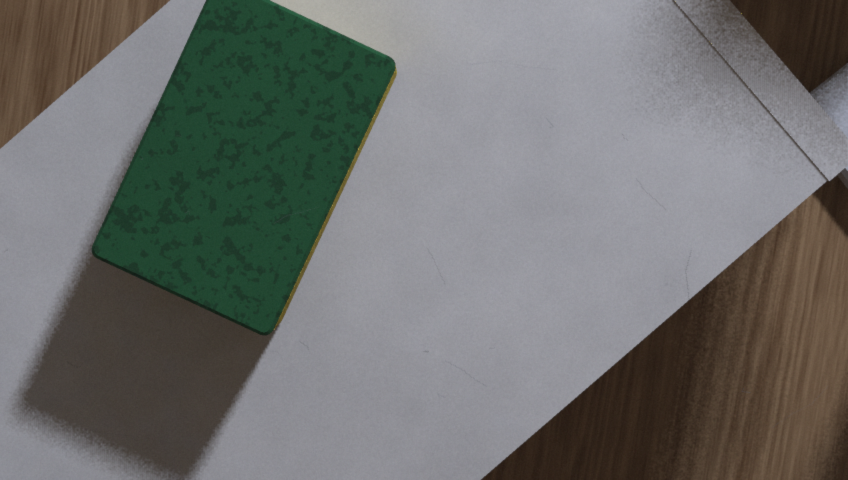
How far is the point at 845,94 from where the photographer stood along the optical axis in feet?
2.418

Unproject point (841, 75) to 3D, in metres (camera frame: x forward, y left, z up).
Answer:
(0.737, -0.165, 0.065)

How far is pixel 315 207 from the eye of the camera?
0.524 metres

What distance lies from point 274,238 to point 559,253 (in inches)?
3.63

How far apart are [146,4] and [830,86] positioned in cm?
27.4

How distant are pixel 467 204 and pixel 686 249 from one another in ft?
0.222

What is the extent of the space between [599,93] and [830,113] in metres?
0.205

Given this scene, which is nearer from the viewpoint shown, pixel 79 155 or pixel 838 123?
pixel 79 155

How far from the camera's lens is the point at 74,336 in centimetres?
56.4

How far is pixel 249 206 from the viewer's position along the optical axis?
0.524m

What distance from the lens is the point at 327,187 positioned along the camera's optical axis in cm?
52.4

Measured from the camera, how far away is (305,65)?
52.2cm

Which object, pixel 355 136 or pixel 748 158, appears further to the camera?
pixel 748 158

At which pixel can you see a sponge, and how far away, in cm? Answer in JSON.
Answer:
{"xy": [245, 160], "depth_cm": 52.3}

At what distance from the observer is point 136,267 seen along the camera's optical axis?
52.4 cm

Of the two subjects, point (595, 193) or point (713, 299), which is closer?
point (595, 193)

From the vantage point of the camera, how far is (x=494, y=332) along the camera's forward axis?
0.565 metres

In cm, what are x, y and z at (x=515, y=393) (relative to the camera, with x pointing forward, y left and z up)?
(56.5, -2.8, -4.7)
